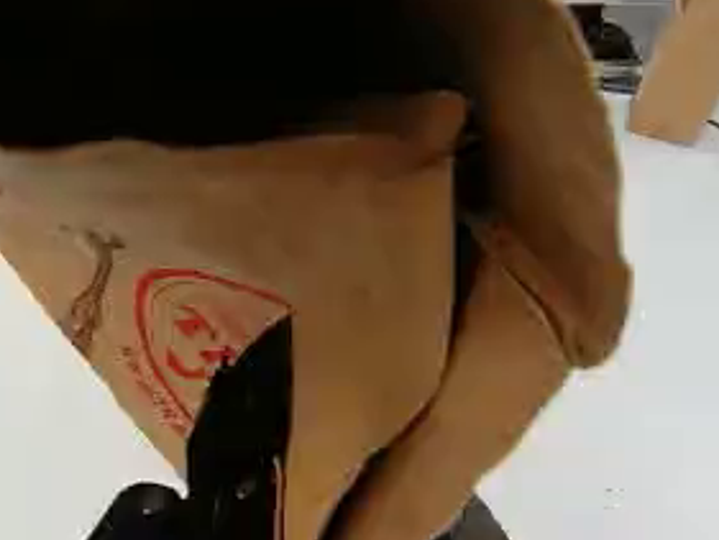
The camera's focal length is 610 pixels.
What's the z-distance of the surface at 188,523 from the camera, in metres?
It's 0.128 metres away.
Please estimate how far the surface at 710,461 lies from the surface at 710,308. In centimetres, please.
Best guess: 39.8 centimetres.
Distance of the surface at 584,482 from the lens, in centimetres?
108.3 centimetres or so.
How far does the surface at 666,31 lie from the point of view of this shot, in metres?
About 1.721 metres.
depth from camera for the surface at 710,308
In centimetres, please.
Somewhere near 140.6 centimetres.
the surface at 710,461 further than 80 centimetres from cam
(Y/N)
Y
